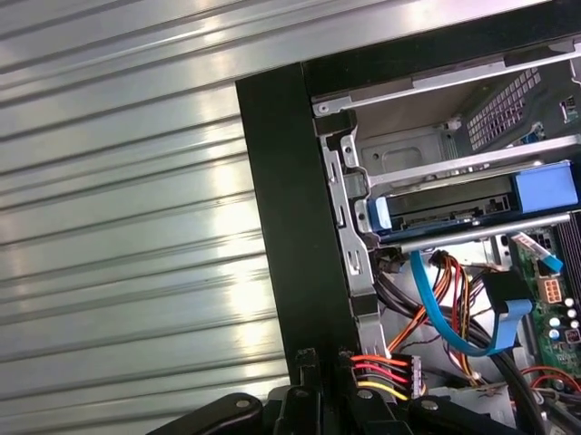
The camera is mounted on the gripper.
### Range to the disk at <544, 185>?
177mm.

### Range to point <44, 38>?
388mm.

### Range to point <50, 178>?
382mm.

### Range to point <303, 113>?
178mm.

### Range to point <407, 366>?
170mm.

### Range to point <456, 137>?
332mm.

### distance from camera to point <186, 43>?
372mm.

